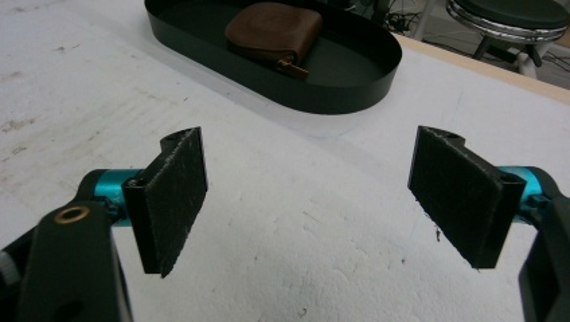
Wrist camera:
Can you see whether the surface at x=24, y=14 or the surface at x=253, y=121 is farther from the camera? the surface at x=24, y=14
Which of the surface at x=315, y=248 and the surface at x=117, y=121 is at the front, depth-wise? the surface at x=315, y=248
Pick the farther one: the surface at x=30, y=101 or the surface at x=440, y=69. the surface at x=440, y=69
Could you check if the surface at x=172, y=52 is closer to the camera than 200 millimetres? nope
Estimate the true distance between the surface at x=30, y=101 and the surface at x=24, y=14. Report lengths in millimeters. about 184 millimetres
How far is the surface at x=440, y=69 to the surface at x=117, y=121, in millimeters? about 325 millimetres
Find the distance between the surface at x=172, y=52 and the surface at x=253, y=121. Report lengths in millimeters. about 137 millimetres
